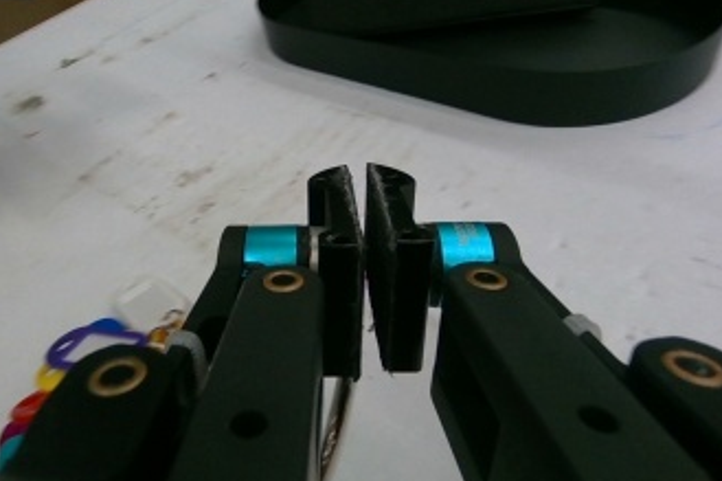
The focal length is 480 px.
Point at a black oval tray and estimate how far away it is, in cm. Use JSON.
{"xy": [442, 66], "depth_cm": 24.6}
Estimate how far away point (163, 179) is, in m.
0.270
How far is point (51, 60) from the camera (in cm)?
43.7
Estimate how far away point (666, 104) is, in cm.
22.3
